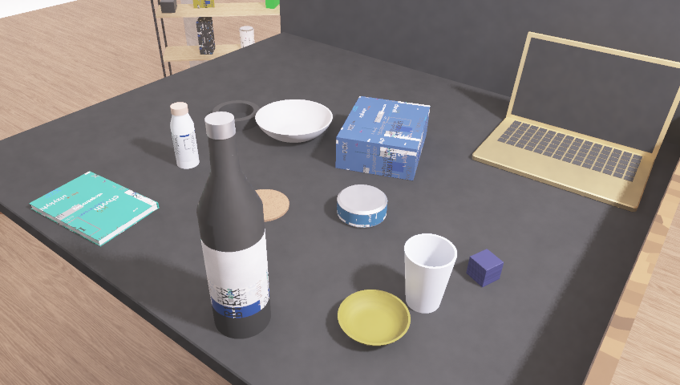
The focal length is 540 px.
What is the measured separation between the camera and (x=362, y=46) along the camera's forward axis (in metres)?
1.52

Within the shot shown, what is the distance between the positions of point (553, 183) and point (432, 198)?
0.24m

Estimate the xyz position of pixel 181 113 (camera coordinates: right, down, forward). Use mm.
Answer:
(-285, -142, 970)

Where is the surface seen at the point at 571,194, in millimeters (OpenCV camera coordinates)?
(425, 4, 988)

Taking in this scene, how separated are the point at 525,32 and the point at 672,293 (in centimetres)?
143.4

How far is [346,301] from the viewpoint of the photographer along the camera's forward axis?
0.73 metres

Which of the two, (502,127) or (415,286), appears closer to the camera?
(415,286)

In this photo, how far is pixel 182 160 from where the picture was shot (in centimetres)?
101.9

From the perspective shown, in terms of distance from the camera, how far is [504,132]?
3.769 feet

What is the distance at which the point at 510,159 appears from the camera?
1062 mm

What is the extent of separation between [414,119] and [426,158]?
81 mm

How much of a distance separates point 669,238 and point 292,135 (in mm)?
2043

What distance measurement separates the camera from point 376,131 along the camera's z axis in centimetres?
102.4

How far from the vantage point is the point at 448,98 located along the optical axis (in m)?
1.31

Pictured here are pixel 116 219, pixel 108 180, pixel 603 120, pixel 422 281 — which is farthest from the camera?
pixel 603 120

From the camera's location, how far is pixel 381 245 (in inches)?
33.88

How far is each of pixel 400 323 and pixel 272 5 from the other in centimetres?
234.6

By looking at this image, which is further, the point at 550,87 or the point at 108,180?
the point at 550,87

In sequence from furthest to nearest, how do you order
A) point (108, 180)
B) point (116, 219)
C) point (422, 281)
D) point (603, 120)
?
point (603, 120) → point (108, 180) → point (116, 219) → point (422, 281)

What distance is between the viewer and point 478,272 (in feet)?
2.58

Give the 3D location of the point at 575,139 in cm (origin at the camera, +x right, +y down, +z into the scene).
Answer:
(49.4, -11.0, 113.0)

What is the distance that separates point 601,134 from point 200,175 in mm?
814

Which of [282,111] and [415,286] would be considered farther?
[282,111]
